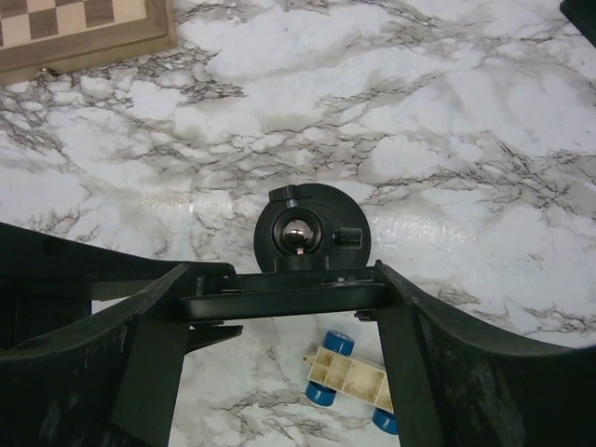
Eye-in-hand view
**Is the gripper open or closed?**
The gripper is open, with its fingers spread apart.

**whether the point near (279, 303) is farther from the viewer than the point near (312, 244)**
No

**In terms of distance from the camera, does the point at (125, 250) exceed the point at (390, 410)?**
Yes

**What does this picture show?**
A dark gripper reaches over a white and grey marble-patterned surface that holds a black round-based object with a shiny metal ball, a cream toy vehicle with blue wheels, and part of a wooden checkered board.

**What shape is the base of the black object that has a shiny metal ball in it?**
It is round.

